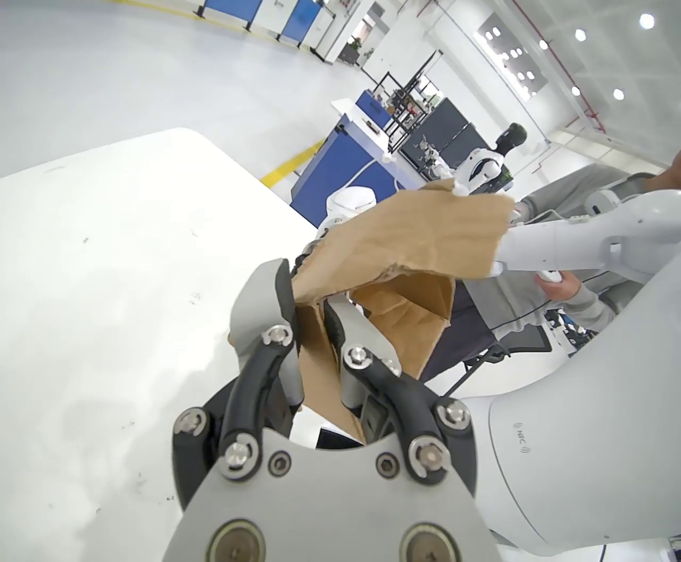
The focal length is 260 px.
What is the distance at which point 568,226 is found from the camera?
411 mm

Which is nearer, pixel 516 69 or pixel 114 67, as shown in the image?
pixel 114 67

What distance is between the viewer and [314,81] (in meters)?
4.663

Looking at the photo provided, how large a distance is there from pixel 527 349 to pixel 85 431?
1822mm

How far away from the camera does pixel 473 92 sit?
5.681 metres

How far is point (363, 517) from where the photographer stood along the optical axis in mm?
55

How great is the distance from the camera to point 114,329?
31.2 centimetres

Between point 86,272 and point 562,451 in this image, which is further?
point 86,272

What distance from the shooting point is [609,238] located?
1.215ft

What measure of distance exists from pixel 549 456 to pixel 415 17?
26.603 ft

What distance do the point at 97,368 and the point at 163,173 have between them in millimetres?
390

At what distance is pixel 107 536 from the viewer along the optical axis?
21.1 cm

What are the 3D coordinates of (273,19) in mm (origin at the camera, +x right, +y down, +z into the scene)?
(-1003, -4621, 4096)

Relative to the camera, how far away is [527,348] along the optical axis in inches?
55.31

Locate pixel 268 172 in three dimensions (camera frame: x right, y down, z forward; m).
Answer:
(-0.498, -0.914, 2.024)

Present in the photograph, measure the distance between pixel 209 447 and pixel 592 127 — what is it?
8722mm

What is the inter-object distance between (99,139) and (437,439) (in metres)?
1.845

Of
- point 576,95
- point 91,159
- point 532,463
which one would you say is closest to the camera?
point 532,463

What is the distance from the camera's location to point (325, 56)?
5.874 meters

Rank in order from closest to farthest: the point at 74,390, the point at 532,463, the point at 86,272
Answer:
1. the point at 74,390
2. the point at 532,463
3. the point at 86,272

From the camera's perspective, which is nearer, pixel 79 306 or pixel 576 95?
pixel 79 306

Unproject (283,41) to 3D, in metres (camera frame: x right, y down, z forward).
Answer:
(-0.988, -5.123, 5.029)

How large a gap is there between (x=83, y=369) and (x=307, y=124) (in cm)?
355.3
